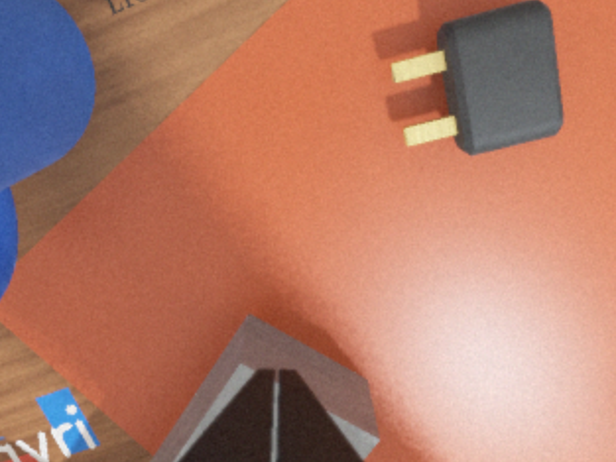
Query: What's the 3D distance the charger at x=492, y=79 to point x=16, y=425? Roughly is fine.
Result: 238 mm
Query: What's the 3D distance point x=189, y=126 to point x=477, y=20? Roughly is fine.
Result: 103 mm
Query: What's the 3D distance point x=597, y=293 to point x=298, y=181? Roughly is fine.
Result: 126 mm
